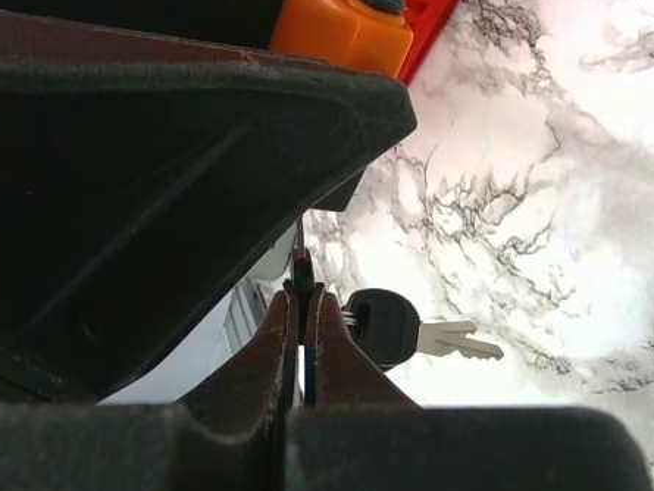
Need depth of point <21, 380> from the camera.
About 3 inches.

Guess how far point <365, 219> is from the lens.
About 17 inches.

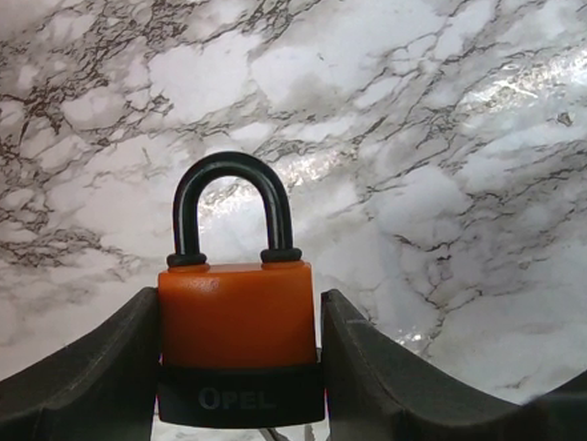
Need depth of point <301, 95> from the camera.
About 11 inches.

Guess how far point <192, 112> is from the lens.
About 11 inches.

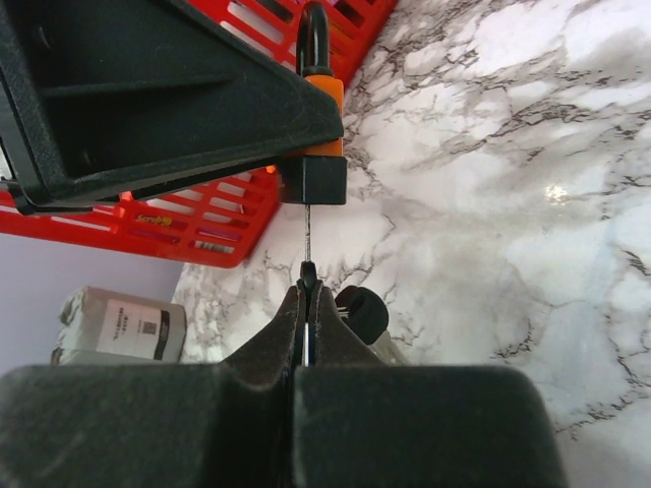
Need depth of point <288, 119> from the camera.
About 5 inches.

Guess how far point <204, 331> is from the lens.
About 17 inches.

